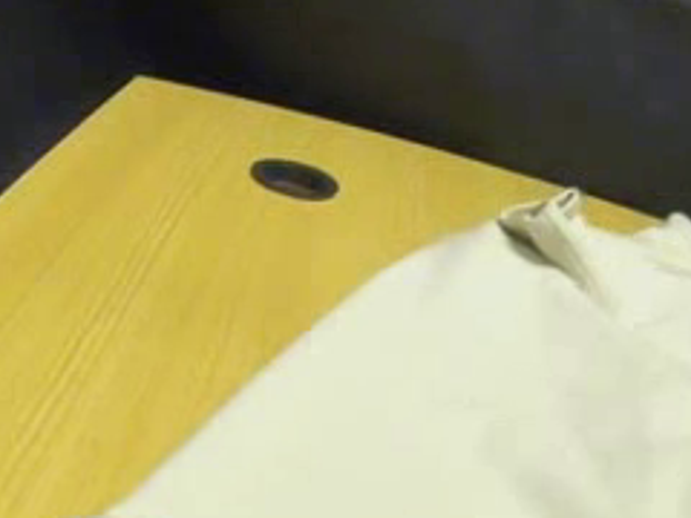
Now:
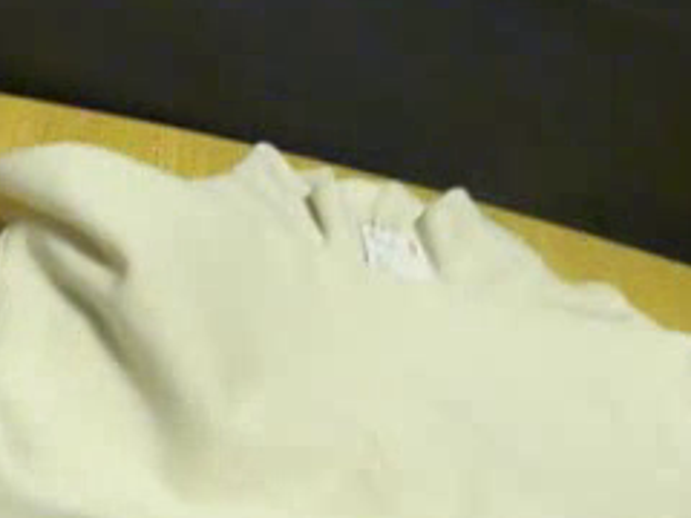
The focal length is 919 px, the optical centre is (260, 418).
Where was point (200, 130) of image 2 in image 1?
[636, 209]
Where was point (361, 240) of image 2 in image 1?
out of view
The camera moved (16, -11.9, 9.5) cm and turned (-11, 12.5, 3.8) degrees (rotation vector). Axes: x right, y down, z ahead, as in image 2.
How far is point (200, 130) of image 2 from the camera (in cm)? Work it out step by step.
Match in image 1: (636, 209)
Lens distortion: too large to triangulate
Estimated depth ≈ 54.4 cm
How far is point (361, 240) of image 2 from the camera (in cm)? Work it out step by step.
Match in image 1: out of view, so can't triangulate
Estimated depth ≈ 48.1 cm
